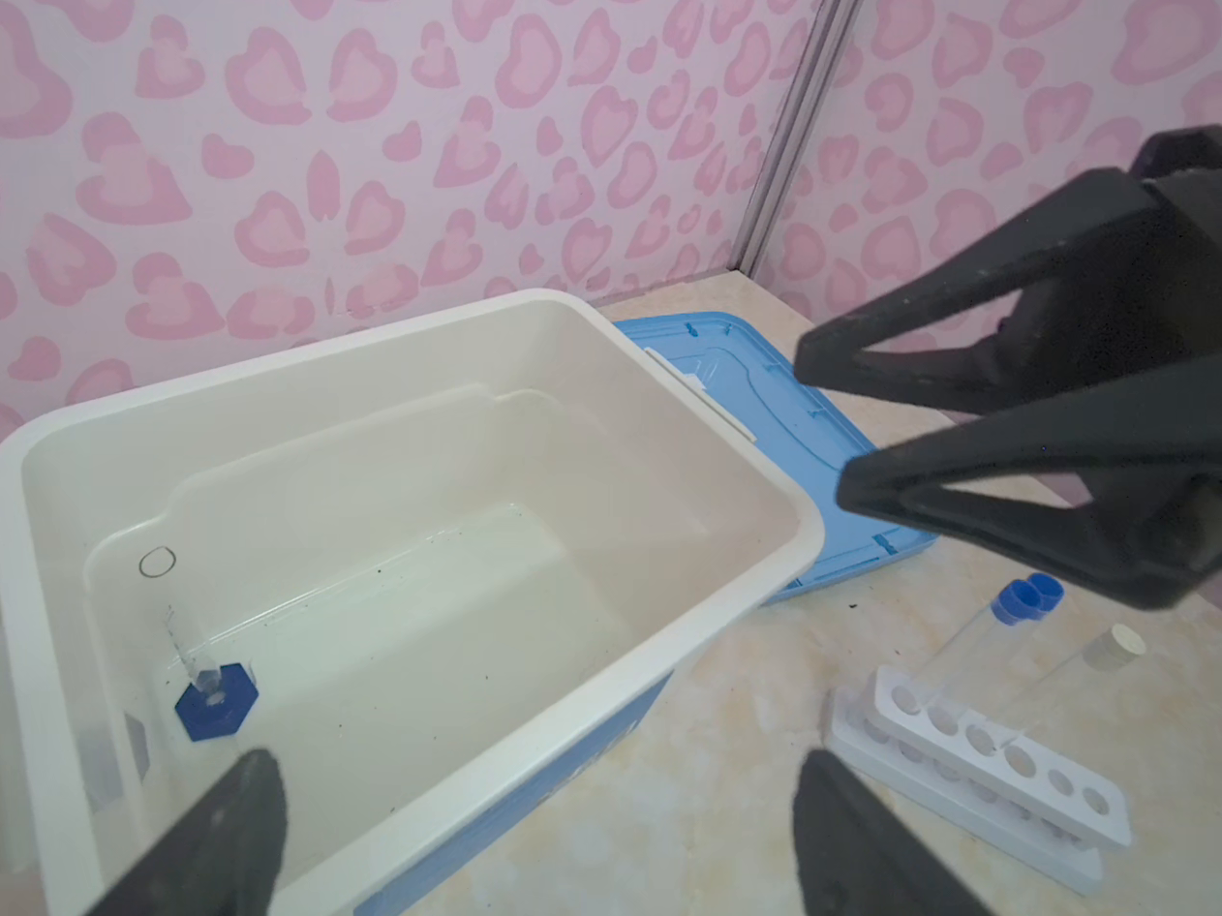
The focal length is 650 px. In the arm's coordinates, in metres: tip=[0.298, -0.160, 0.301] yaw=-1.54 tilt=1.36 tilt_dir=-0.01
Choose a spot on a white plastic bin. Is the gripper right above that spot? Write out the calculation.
White plastic bin: pixel (272, 370)
Spot straight below the gripper: below the image
Gap right in the image: about -0.115 m
Gap up in the image: about 0.240 m
Image right, in the arm's axes = (cos(yaw), sin(yaw)) = (cos(-1.54), sin(-1.54)) = (0.031, -1.000)
Image up, in the arm's axes = (-sin(yaw), cos(yaw)) = (1.000, 0.031)
Move = gap right * image right + gap up * image up = -0.115 * (0.031, -1.000) + 0.240 * (1.000, 0.031) = (0.236, 0.122) m
New position = tip + move = (0.298, -0.160) + (0.236, 0.122) = (0.534, -0.038) m
Distance to move = sqrt(0.236^2 + 0.122^2) = 0.266 m
Lined up (within 0.02 m)? 0.266 >= 0.02, so no
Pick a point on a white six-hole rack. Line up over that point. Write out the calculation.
White six-hole rack: pixel (985, 750)
Spot straight below the gripper: below the image
Gap right in the image: about 0.315 m
Gap up in the image: about 0.137 m
Image right, in the arm's axes = (cos(yaw), sin(yaw)) = (cos(-1.54), sin(-1.54)) = (0.031, -1.000)
Image up, in the arm's axes = (-sin(yaw), cos(yaw)) = (1.000, 0.031)
Move = gap right * image right + gap up * image up = 0.315 * (0.031, -1.000) + 0.137 * (1.000, 0.031) = (0.147, -0.311) m
New position = tip + move = (0.298, -0.160) + (0.147, -0.311) = (0.445, -0.471) m
Distance to move = sqrt(0.147^2 + (-0.311)^2) = 0.344 m
Lined up before the move (within 0.02 m)? 0.344 >= 0.02, so no
